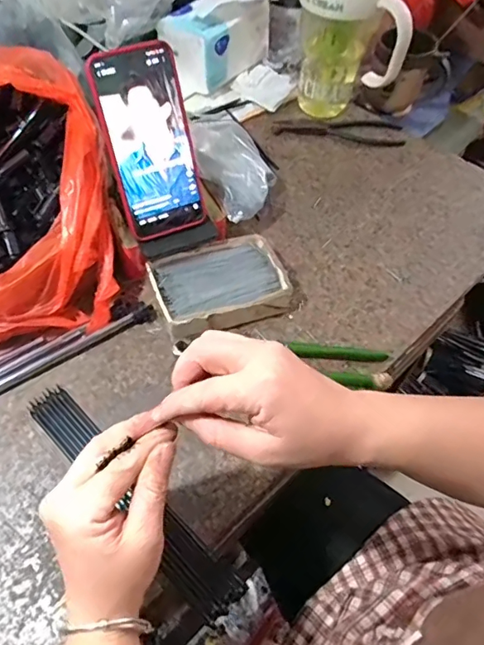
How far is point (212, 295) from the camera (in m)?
0.475
